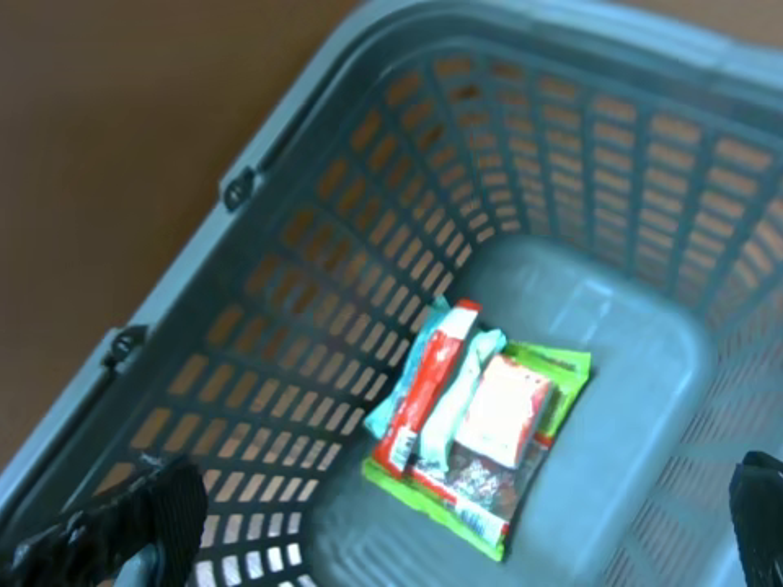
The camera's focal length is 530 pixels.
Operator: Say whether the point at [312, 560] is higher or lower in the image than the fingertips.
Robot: In the image, the point at [312, 560] appears lower than the fingertips.
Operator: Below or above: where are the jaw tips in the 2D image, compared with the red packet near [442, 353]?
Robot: The jaw tips appear below the red packet near [442, 353] in the 2D image.
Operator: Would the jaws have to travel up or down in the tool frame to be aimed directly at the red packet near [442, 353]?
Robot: It's down in the gripper's frame.
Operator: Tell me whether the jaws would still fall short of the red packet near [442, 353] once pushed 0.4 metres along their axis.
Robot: No
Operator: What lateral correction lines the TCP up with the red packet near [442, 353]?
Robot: Roughly 24 millimetres left.
